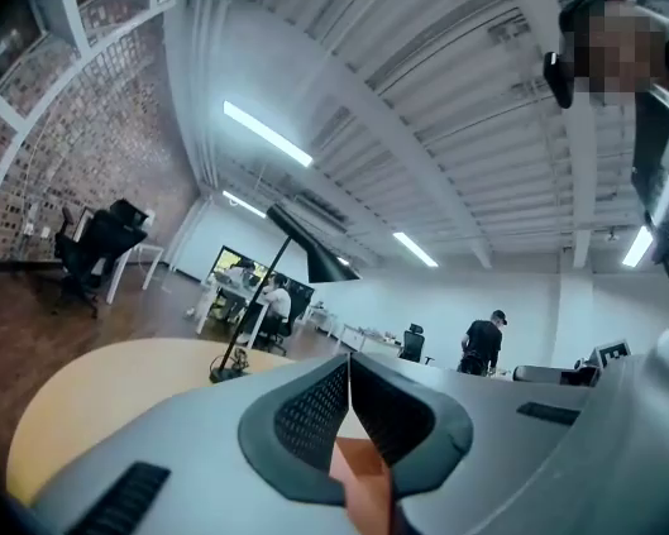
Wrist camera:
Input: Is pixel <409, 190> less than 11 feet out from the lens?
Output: Yes.
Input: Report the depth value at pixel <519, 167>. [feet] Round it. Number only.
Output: 4
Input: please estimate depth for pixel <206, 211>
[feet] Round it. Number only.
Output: 15
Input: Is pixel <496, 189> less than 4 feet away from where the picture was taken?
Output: No.
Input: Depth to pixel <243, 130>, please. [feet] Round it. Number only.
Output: 8
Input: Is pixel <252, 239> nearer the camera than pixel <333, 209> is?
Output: No.
